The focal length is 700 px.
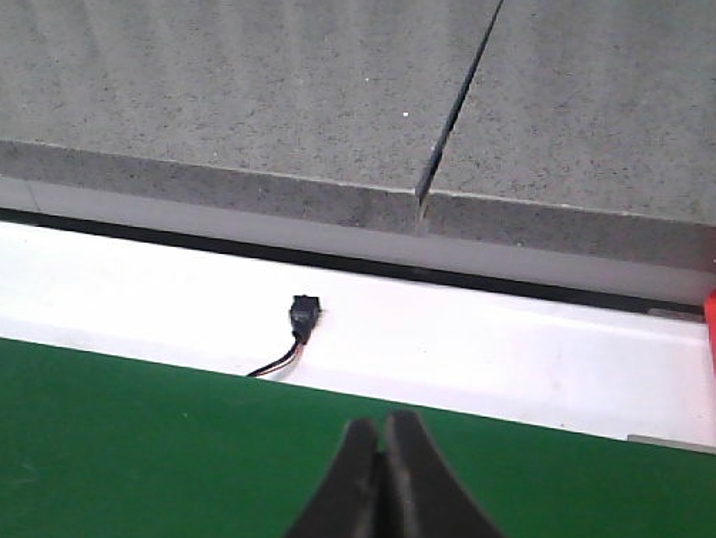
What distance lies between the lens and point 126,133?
1.921 ft

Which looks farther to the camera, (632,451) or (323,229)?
(323,229)

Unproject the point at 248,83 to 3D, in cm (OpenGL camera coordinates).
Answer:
(-9.8, 16.8, -64.2)

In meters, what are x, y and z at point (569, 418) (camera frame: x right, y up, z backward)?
(0.139, -0.098, -0.456)

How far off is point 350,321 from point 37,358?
0.216 m

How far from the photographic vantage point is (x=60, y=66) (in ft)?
2.267

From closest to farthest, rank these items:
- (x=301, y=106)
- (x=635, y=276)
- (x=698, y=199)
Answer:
1. (x=698, y=199)
2. (x=635, y=276)
3. (x=301, y=106)

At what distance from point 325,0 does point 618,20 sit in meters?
0.307

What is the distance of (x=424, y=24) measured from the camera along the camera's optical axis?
71.9 cm

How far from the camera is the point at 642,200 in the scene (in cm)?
47.3

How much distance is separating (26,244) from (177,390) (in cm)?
31.6

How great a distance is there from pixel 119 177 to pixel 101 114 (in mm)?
72

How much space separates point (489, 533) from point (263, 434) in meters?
0.312

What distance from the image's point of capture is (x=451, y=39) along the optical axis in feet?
2.262

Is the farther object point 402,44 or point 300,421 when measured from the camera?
point 402,44

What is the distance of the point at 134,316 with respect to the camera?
0.559 meters

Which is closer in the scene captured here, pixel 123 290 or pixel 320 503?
pixel 320 503

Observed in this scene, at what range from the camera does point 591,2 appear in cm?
74.1

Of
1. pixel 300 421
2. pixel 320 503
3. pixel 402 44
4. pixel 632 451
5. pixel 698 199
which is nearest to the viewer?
pixel 320 503

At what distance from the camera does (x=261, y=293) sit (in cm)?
57.1

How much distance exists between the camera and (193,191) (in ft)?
1.850

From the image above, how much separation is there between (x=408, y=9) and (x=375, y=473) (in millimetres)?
724

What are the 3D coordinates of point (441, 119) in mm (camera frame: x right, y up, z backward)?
(68, 122, -575)
